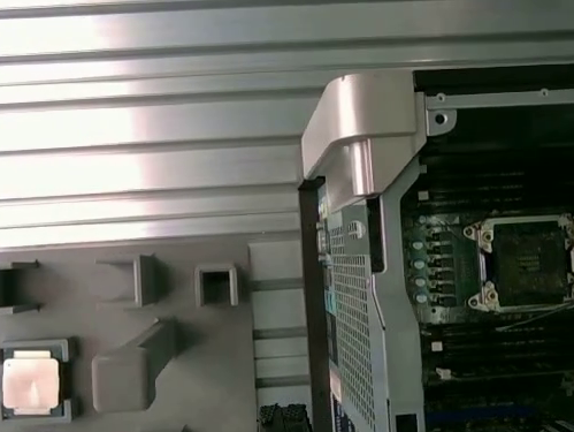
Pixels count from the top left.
How far is the cpu at (31,379) from me, looking through this camera in mm? Return JSON.
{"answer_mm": 329}
What's the depth of the spot at pixel (219,310) in this frame in mm? Return JSON.
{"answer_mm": 363}
Tell me how far it is between the cpu at (31,379) and the spot at pixel (124,159). Give it in mm. Return JSON.
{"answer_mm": 188}
What is the distance between the camera and the spot at pixel (437,224) in mm? Return JSON.
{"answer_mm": 370}
the depth at the spot at pixel (124,159) in mm? Return JSON.
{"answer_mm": 373}
Can you estimate how far the spot at pixel (518,142) is from the spot at pixel (219,310) in mm? Return JSON.
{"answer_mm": 266}
Find the depth of the spot at pixel (518,142). Give it in mm. Return JSON.
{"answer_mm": 363}
More than 900 mm between the camera and the spot at pixel (536,58)? Return JSON.
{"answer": false}
